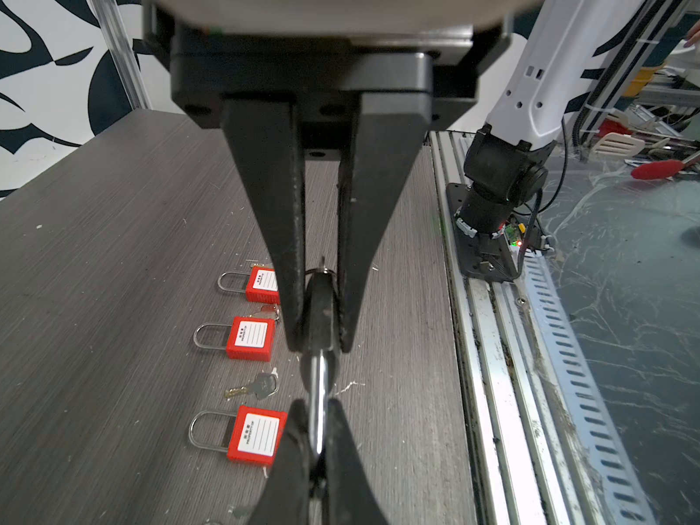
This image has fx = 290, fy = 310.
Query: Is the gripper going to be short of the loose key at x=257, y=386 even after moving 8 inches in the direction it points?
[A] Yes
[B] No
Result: [B]
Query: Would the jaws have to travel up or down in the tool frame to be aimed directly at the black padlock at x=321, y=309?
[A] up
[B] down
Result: [A]
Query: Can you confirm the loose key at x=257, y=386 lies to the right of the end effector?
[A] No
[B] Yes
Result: [A]
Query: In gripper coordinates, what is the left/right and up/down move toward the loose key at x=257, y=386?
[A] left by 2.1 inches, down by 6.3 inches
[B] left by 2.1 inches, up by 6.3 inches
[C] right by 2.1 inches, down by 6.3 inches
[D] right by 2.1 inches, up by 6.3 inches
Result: [A]
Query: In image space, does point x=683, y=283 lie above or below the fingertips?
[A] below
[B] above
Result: [B]
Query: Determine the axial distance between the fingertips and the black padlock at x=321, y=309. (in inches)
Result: 0.6 inches
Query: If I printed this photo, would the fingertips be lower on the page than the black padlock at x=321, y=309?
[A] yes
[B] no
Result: [A]
